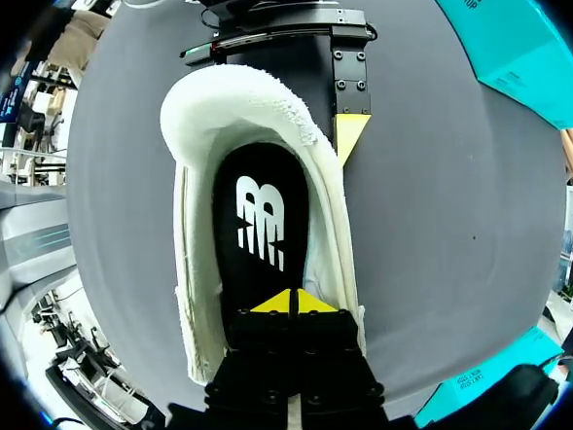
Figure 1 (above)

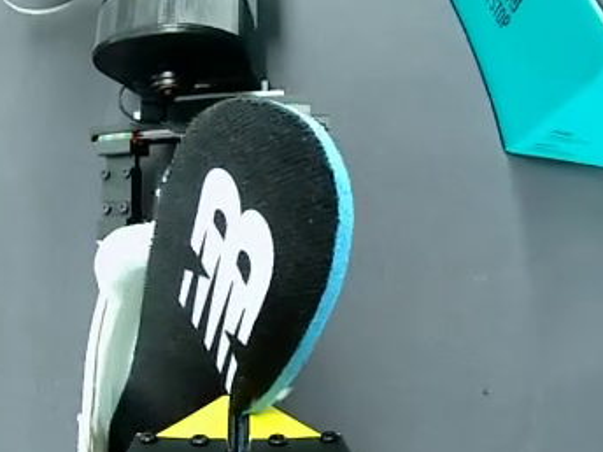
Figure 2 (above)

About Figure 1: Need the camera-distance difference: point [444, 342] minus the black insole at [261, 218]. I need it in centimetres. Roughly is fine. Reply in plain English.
How much farther point [444, 342] is than the black insole at [261, 218] from the camera: 4 cm.
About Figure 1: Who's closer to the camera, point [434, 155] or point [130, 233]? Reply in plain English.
Comparing point [434, 155] and point [130, 233], the smaller distance from the camera belongs to point [434, 155].
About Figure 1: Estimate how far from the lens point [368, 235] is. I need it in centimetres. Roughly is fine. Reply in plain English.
Along the camera's viewing axis, point [368, 235] is 15 cm out.
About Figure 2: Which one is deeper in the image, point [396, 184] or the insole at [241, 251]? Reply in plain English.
Seen from the camera, of the insole at [241, 251] and point [396, 184] the further one is point [396, 184].
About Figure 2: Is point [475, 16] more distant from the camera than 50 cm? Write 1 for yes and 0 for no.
0
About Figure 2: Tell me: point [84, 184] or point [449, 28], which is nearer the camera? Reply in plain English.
From the camera's viewpoint, the closer of point [84, 184] and point [449, 28] is point [84, 184].
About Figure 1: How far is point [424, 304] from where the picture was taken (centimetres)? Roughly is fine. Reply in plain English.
The image puts point [424, 304] at a depth of 15 cm.
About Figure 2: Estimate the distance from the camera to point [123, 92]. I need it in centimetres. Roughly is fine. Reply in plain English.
The distance from the camera to point [123, 92] is 25 cm.
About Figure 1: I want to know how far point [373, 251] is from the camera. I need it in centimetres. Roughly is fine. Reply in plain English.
Seen from the camera, point [373, 251] lies at a depth of 15 cm.
